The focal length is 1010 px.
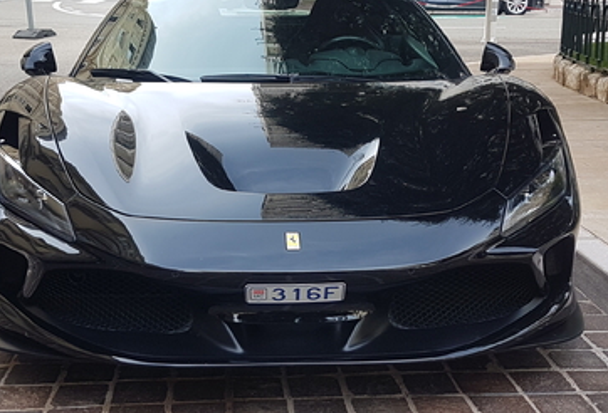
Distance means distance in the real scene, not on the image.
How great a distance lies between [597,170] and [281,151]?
11.6 ft

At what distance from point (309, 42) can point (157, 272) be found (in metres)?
1.78

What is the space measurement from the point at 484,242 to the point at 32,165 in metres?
1.44

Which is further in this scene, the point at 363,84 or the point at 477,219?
the point at 363,84

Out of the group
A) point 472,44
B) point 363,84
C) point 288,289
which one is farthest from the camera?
point 472,44

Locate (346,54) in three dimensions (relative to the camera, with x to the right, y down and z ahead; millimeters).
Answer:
(182, -649, 4293)

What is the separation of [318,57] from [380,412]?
5.46 ft

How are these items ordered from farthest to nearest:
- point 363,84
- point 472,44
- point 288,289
point 472,44 > point 363,84 > point 288,289

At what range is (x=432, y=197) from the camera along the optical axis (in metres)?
3.08

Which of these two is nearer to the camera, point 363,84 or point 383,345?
point 383,345

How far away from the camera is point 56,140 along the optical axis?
3.32 metres

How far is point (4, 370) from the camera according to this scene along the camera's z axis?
3.45m

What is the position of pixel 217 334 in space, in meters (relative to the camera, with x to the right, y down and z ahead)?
(-0.25, 0.37, 2.91)

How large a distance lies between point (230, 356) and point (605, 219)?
2.77m

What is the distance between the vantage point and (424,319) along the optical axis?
3021 mm

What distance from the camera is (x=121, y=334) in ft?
9.69

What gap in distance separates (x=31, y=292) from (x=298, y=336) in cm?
80

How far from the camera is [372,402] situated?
128 inches

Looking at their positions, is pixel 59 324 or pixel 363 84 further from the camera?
pixel 363 84

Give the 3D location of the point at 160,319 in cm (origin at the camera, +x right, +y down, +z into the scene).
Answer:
(-42, 33, 296)

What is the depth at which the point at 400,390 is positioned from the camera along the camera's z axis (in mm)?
3354

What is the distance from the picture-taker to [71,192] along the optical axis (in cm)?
304

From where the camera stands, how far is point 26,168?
319 cm
